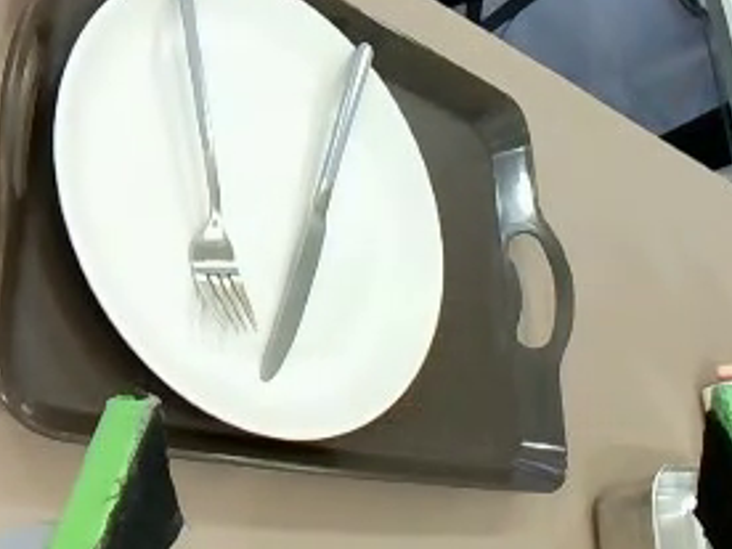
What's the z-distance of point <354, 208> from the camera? Somewhere near 54 centimetres.
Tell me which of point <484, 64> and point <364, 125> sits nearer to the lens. The closer one is point <364, 125>.
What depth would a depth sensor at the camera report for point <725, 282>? 96 centimetres from the camera.
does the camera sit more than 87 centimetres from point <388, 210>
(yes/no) no
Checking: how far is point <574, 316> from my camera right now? The camera is 65 centimetres from point <574, 316>.
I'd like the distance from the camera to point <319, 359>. Depth: 50 centimetres.
